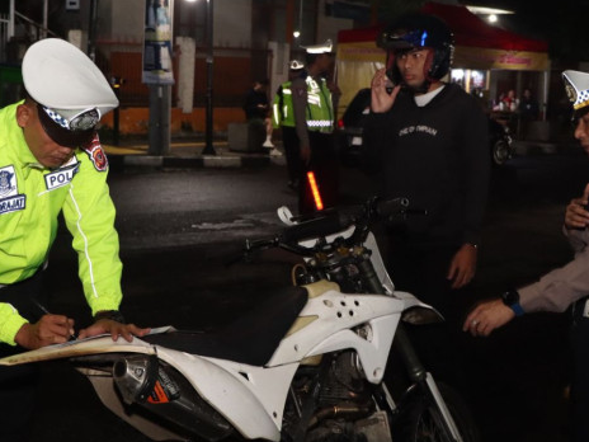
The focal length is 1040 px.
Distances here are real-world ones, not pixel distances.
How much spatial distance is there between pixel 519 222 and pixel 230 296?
5996 millimetres

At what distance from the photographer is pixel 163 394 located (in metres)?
3.04

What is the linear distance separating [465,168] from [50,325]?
2.52 m

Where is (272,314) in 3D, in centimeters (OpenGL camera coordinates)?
(-7, -31, -342)

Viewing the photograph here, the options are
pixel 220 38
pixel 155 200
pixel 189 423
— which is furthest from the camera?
pixel 220 38

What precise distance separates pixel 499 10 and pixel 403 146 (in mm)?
33565

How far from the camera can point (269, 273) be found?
9.32 meters

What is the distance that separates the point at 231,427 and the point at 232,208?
34.0 feet

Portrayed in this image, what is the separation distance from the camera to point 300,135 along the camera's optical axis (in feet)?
38.3

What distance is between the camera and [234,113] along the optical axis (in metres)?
30.5

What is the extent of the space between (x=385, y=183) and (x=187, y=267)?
455cm

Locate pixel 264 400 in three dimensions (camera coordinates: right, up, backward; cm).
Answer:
(-9, -57, -330)

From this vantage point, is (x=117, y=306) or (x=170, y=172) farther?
(x=170, y=172)

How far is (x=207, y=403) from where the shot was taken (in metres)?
3.17

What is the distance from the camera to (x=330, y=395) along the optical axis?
12.4ft

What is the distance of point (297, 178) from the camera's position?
14.0 m

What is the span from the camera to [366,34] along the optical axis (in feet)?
83.6

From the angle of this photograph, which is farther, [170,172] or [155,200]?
[170,172]

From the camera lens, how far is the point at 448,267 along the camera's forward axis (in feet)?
16.1

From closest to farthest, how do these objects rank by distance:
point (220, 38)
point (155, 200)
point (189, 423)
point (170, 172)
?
point (189, 423), point (155, 200), point (170, 172), point (220, 38)

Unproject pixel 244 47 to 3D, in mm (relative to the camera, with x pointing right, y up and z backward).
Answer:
(-1583, 5441, -32861)

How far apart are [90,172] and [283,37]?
33619mm

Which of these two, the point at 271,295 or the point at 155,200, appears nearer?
the point at 271,295
